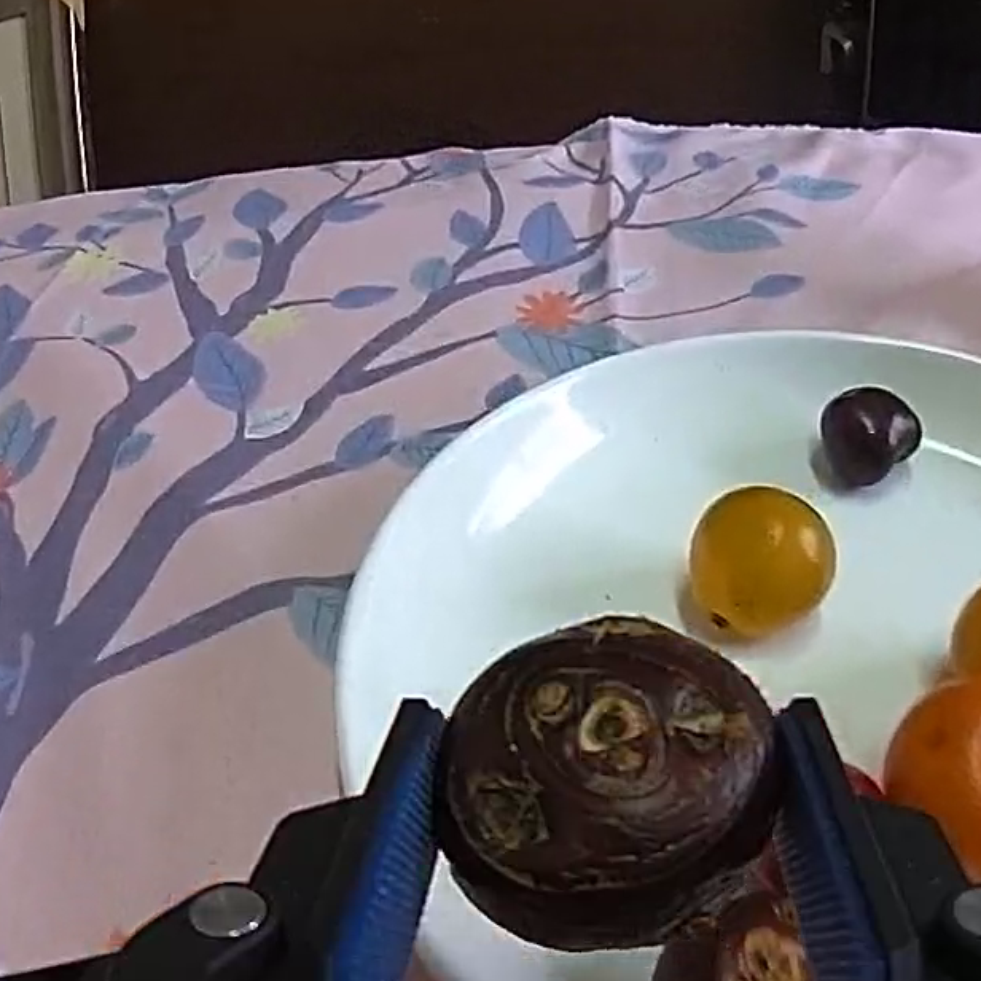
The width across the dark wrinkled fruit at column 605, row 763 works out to 3.7 centimeters.
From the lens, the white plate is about 27.4 centimeters away.
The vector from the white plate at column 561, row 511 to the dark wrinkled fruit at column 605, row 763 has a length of 17.3 centimeters.
